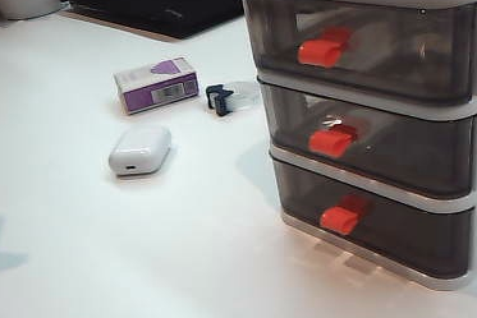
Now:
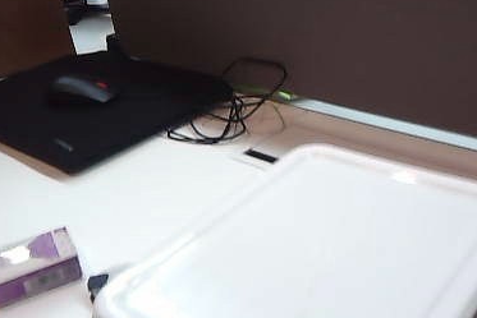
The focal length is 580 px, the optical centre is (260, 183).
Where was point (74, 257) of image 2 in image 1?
[193, 73]
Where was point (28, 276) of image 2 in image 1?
[155, 86]
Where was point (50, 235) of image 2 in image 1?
[171, 61]
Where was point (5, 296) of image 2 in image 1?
[137, 103]
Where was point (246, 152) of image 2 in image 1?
hidden
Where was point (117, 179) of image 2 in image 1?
[221, 38]
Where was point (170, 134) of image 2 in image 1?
hidden
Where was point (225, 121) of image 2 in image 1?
out of view
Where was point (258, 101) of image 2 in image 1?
out of view
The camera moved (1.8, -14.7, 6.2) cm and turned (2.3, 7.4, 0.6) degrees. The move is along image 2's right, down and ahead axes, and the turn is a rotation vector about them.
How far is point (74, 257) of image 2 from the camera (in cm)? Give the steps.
Match in image 1: (193, 73)
Lens distortion: small
Corrected for the turn = (193, 73) rotated by (-2.3, -7.4, -0.6) degrees = (115, 96)
Shift in y = 96 - 257 = -161 px
Pixels from centre = 96 - 183 = -87 px
Depth = (focal length · move down - pixels from centre · move ahead) / shift = (580 · (-14.7) - (-87) · 6.2) / (-161) = (-8526 - (-539.4)) / (-161) = -7986.6 / (-161) = 49.6 cm
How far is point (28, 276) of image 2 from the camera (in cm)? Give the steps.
Match in image 1: (155, 86)
Lens distortion: small
Corrected for the turn = (155, 86) rotated by (-2.3, -7.4, -0.6) degrees = (75, 109)
Shift in y = 109 - 276 = -167 px
Pixels from centre = 109 - 183 = -74 px
Depth = (focal length · move down - pixels from centre · move ahead) / shift = (580 · (-14.7) - (-74) · 6.2) / (-167) = (-8526 - (-458.8)) / (-167) = -8067.2 / (-167) = 48.3 cm
